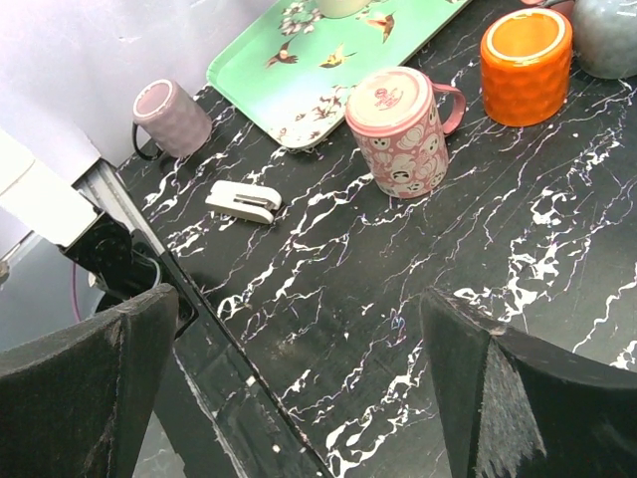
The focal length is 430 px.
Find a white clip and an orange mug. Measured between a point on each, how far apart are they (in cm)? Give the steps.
White clip: pixel (246, 201), depth ≈ 55.5 cm
Orange mug: pixel (525, 49), depth ≈ 41.6 cm
Gap in the image plane ≈ 32.3 cm
Depth gap = 55.5 − 41.6 = 13.9 cm
Total distance = √(gap in the image plane² + depth gap²) = √(32.3² + 13.9²) = 35.2 cm
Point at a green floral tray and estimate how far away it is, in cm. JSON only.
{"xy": [288, 70], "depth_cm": 66.4}
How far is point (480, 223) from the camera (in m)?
0.445
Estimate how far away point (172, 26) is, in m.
0.699
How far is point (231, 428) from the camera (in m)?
0.453
